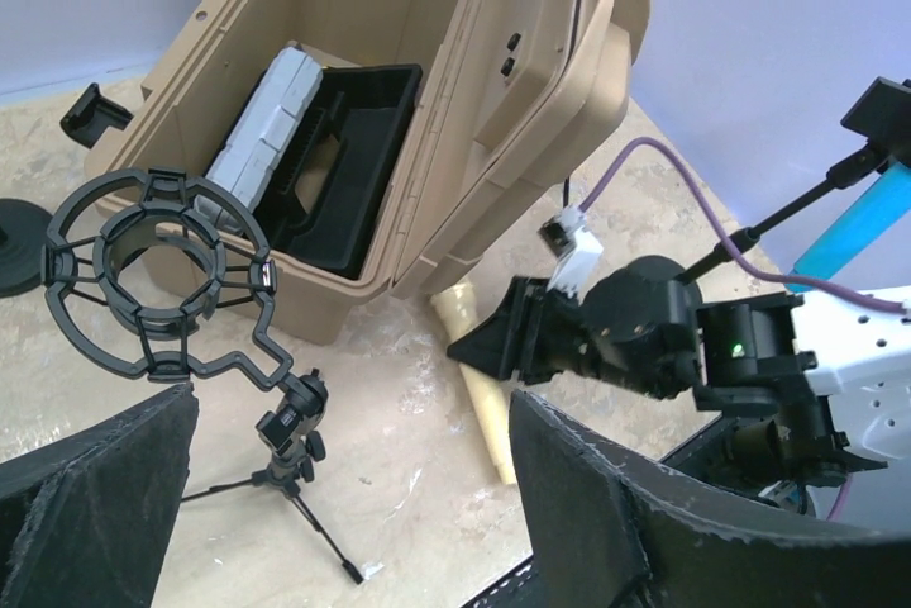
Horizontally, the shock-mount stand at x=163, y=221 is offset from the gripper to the left.
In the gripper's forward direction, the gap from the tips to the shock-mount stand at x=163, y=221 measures 11 centimetres.
